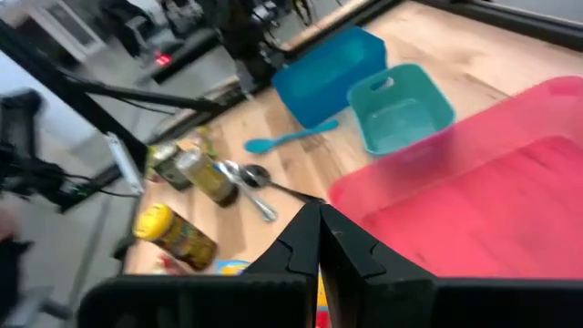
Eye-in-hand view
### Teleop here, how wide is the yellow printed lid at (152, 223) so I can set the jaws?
Approximately 4.9 centimetres.

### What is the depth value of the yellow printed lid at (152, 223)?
Approximately 35.8 centimetres.

